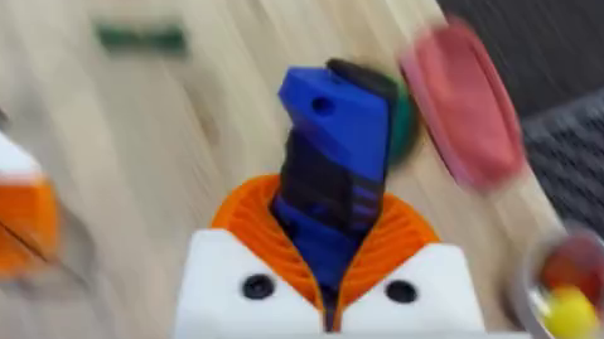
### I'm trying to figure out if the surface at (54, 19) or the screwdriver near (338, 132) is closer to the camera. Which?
Should be the screwdriver near (338, 132).

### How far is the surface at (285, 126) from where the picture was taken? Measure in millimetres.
It's 550 mm away.

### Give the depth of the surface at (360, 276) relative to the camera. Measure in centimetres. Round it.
It's about 14 cm away.

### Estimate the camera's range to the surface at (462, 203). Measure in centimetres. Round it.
Maybe 59 cm.

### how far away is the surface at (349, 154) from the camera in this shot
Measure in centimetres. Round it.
The depth is 16 cm.

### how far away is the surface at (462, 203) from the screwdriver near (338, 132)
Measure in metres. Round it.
They're about 0.48 m apart.

